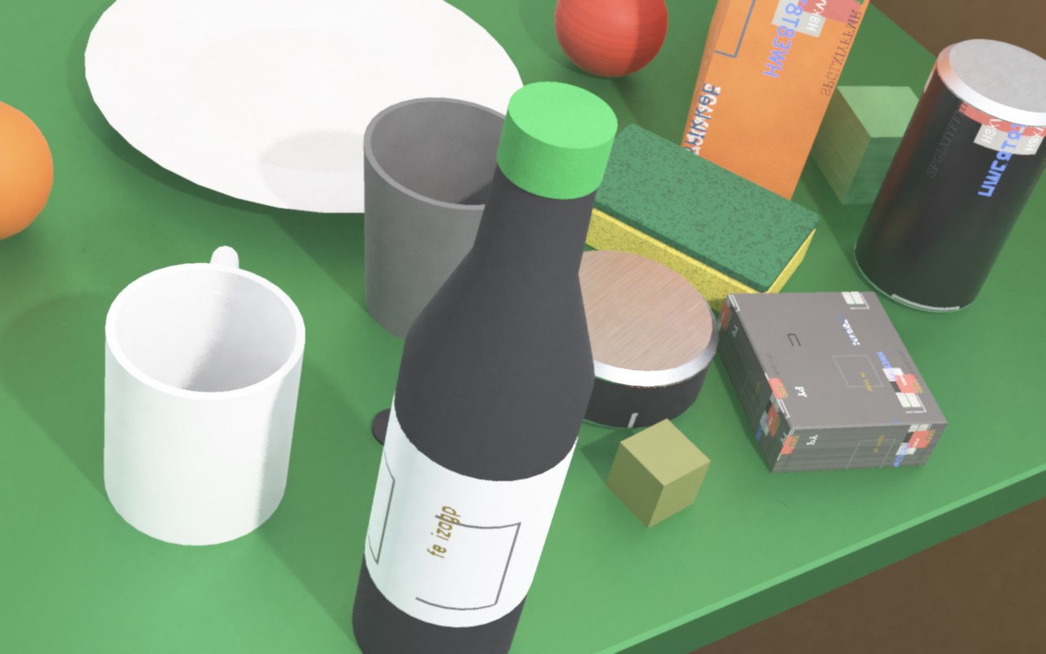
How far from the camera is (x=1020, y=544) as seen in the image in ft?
3.923

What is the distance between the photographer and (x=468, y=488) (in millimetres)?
468

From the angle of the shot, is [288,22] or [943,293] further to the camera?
[288,22]

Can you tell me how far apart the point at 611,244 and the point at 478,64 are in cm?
14.6

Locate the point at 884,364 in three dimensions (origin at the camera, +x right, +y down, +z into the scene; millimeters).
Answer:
(160, 16, 676)

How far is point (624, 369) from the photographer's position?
2.074ft

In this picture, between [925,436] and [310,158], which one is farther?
[310,158]

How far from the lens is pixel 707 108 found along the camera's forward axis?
0.765 meters

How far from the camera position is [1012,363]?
29.15 inches

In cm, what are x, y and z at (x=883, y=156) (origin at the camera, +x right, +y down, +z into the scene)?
(18.8, -8.9, 79.3)

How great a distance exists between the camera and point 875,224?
29.49 inches

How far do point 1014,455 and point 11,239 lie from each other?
18.06 inches

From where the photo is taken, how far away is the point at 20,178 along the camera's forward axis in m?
0.635

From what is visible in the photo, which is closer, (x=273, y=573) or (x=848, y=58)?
(x=273, y=573)

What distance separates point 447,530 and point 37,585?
163mm

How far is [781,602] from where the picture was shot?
0.629 metres

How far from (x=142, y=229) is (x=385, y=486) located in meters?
0.251
